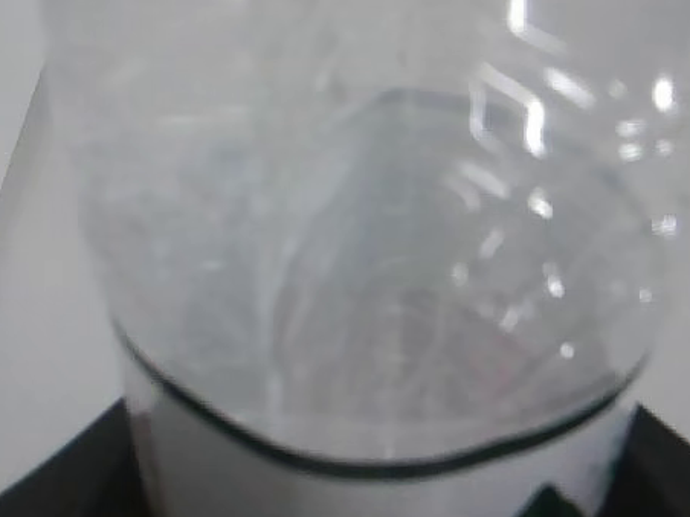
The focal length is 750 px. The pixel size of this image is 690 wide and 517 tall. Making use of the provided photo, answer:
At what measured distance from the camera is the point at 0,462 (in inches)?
15.90

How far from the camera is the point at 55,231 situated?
43.3 centimetres

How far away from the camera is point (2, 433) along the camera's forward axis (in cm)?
40.8

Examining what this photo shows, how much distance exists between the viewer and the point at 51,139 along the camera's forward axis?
0.451 metres

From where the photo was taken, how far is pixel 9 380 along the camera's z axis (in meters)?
0.411

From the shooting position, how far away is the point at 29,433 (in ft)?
1.326

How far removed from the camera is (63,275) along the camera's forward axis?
0.424m

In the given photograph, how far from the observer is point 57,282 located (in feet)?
1.389

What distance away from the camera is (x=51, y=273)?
0.425 m
